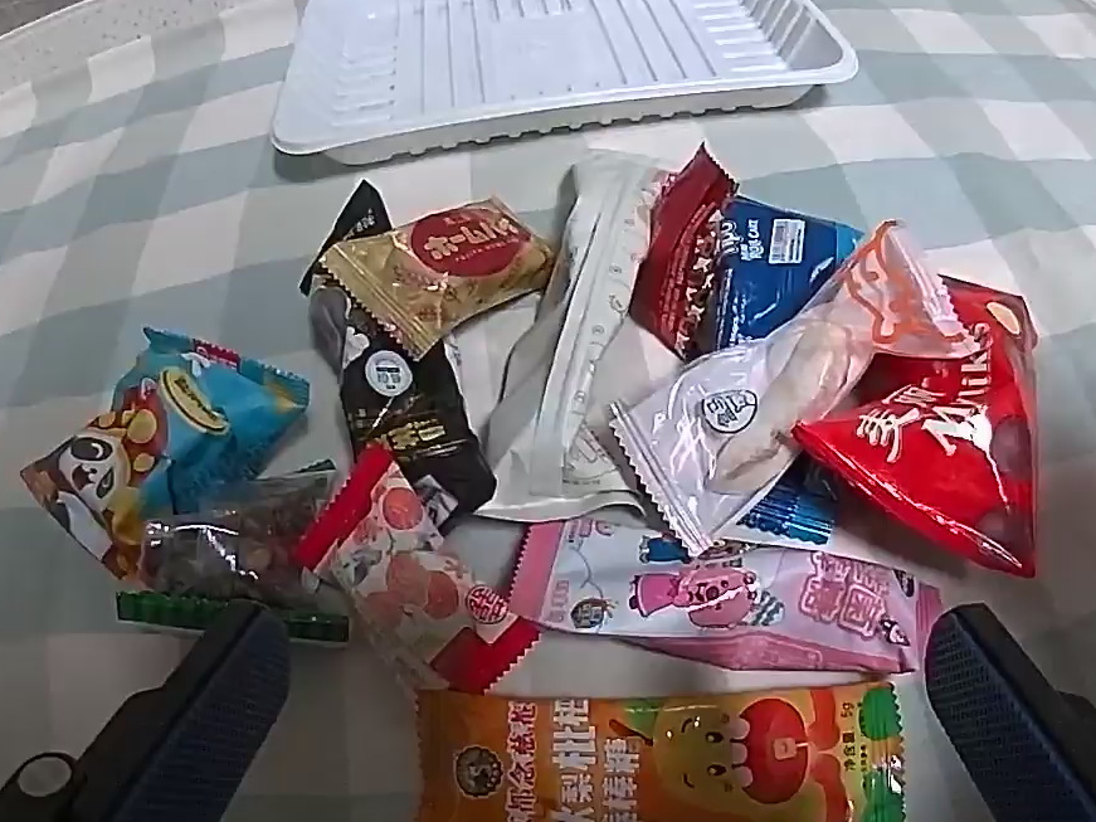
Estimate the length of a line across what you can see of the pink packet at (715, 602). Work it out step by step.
Physical size ≈ 2.9 cm
Edge pixels: (706, 662), (724, 551)
Size in the image = √((724 - 706)² + (662 - 551)²) = 112 px
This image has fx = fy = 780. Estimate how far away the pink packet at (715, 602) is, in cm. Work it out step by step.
Distance = focal length · physical size / size in the image = 780 · 2.9 / 112 = 20.2 cm
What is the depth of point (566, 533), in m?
0.21
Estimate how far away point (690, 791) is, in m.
0.17
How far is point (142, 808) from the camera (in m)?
0.06
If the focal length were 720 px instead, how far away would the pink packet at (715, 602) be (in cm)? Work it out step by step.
Distance = focal length · physical size / size in the image = 720 · 2.9 / 112 = 18.6 cm
